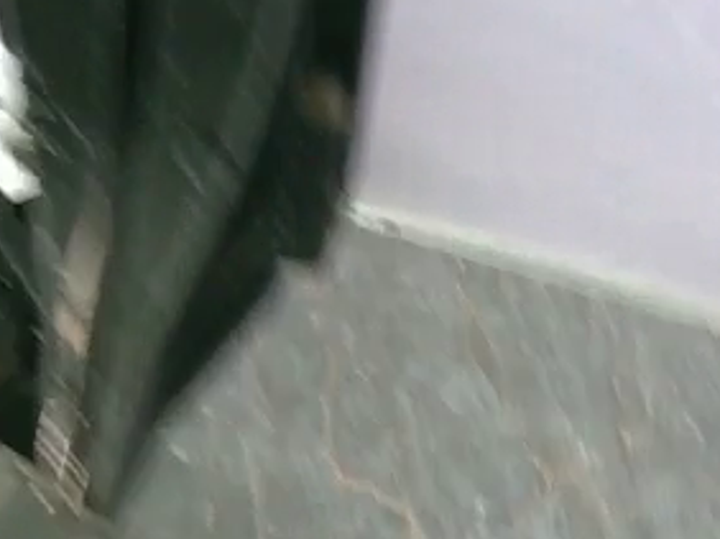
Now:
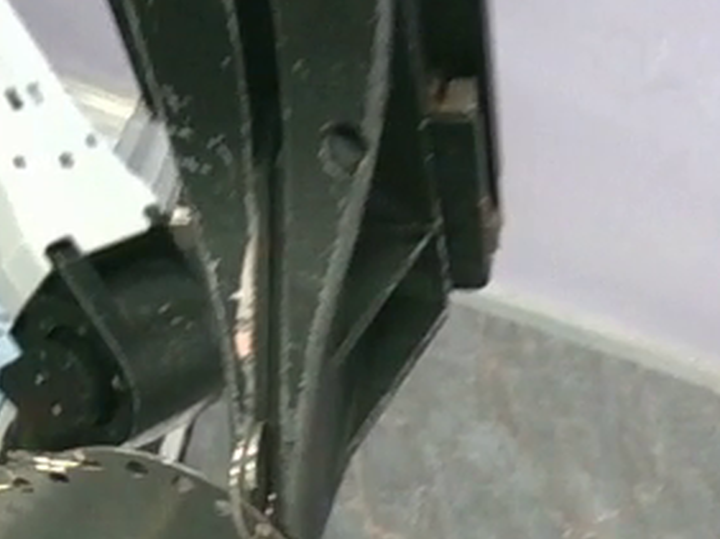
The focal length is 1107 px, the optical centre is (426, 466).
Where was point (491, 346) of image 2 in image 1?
[471, 292]
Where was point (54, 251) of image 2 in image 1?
out of view
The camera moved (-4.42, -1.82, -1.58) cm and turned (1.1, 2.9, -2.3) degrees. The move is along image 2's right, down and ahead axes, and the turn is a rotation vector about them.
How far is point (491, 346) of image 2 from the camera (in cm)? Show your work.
Match in image 1: (471, 292)
Lens distortion: small
Without the rotation = (471, 292) rotated by (-1.1, -2.9, 2.3) degrees = (421, 315)
Parallax in x = 421 − 491 = -70 px
Pixels from centre = 421 − 426 = -5 px
Depth = (focal length × move right − pixels from centre × move ahead) ÷ parallax = (1107 × (-4.42) − (-5) × (-1.58)) ÷ (-70) = (-4892.94 − 7.9) ÷ (-70) = -4900.84 ÷ (-70) = 70.0 cm
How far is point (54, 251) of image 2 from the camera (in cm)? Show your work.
Match in image 1: out of view, so can't triangulate
Estimated depth ≈ 41.6 cm
